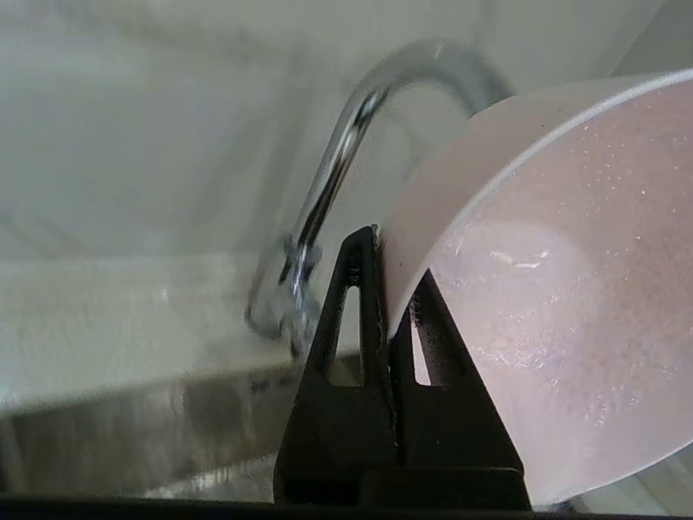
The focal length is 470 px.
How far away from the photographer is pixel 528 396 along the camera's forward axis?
0.181 metres

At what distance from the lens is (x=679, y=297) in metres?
0.168

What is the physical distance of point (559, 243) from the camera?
0.573 feet

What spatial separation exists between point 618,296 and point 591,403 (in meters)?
0.041

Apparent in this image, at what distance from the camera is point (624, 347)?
0.176m

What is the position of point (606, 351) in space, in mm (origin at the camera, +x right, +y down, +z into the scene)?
(97, 34, 178)

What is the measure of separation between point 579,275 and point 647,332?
31 mm

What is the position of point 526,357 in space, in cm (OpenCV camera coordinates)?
(6.9, 3.8, 18.3)

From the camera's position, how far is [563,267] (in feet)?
0.583

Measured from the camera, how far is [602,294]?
17.9cm

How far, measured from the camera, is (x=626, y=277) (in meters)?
0.175

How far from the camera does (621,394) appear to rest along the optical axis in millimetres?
175

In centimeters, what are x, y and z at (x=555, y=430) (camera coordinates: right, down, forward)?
(7.8, 6.4, 17.7)

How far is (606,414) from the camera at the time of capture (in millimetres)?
176
